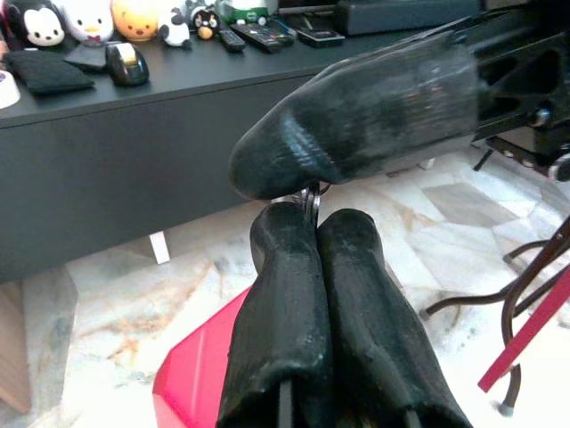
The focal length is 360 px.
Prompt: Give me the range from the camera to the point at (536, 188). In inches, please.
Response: I'd say 61.1 inches.

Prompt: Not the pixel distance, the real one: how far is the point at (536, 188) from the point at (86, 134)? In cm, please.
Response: About 170.0 centimetres.

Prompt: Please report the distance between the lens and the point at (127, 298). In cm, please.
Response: I'd estimate 99.5 centimetres.

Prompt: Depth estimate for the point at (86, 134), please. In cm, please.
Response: The point at (86, 134) sits about 64.8 centimetres away.

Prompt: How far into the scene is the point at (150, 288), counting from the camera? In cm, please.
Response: Roughly 102.3 centimetres.

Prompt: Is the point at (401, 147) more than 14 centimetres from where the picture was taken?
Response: no

